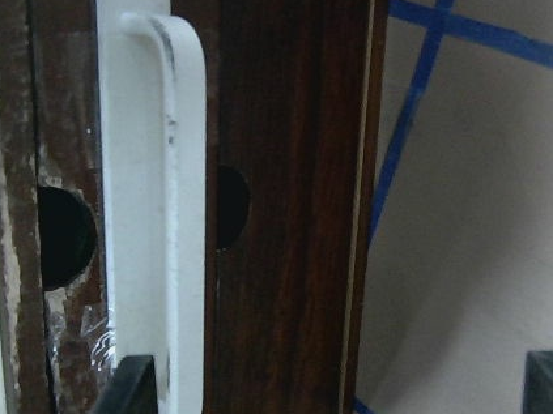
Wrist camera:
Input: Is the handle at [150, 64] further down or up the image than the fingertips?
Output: up
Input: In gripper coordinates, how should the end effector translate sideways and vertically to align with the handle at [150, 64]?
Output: 2.5 in to the left and 3.1 in up
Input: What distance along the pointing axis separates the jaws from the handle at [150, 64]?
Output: 2.8 in
